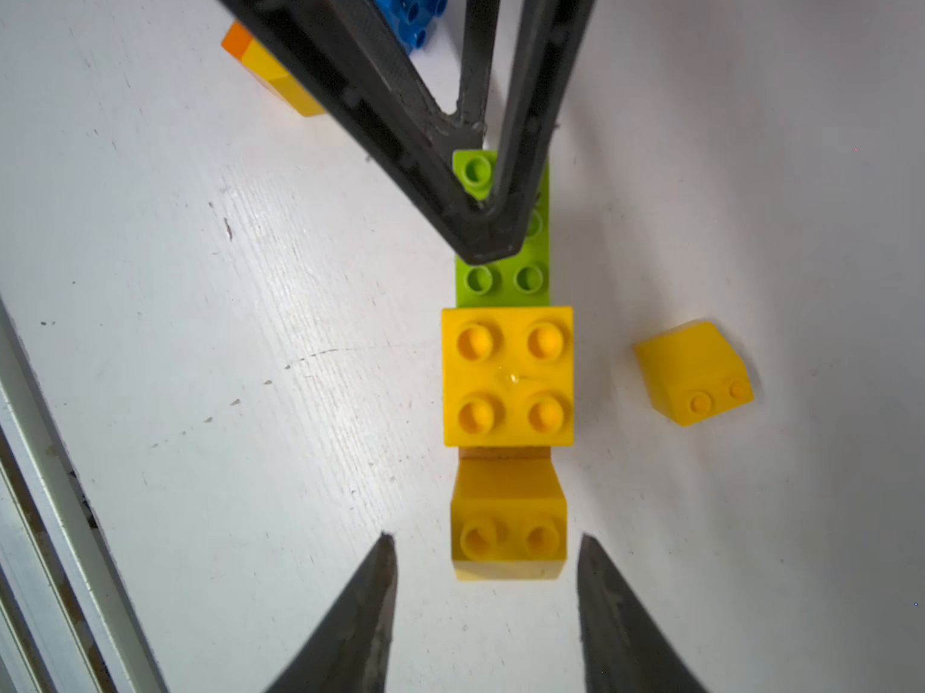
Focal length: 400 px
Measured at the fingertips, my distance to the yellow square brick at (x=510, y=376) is 4 cm.
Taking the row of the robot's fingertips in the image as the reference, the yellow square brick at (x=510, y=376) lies above it.
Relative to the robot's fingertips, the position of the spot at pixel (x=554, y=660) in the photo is lower.
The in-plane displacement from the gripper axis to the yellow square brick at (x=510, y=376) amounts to 1 cm right and 4 cm up.
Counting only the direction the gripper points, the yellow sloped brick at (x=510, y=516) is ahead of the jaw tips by 1 cm.
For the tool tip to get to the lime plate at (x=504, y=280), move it 1 cm right, 5 cm up and 4 cm forward.
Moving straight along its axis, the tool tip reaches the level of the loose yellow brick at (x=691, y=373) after 8 cm.
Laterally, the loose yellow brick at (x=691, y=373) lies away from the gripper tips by 9 cm right.
